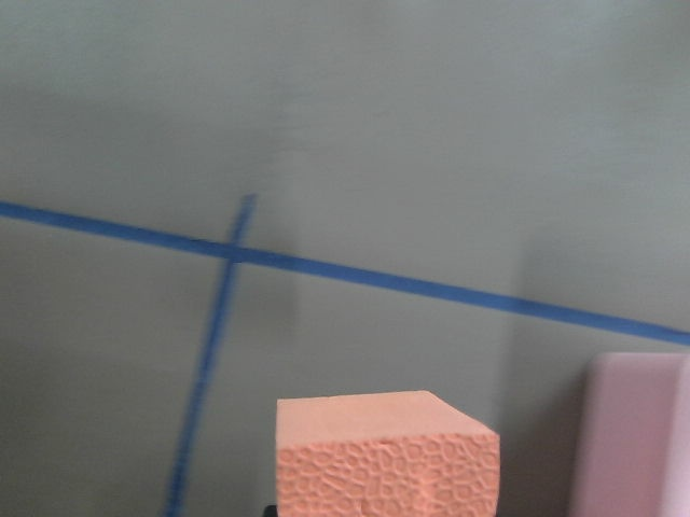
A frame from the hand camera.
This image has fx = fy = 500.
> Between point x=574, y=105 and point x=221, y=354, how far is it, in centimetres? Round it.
Roughly 28 centimetres in a straight line.
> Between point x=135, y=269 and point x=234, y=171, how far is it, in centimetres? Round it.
Roughly 9 centimetres in a straight line.
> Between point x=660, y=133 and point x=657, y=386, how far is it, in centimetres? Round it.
Roughly 17 centimetres in a straight line.
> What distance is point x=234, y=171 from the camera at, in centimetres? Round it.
I'd say 33 centimetres.
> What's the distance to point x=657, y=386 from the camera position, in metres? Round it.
Looks like 0.27 metres.
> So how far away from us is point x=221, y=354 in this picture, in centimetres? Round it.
That's 32 centimetres.
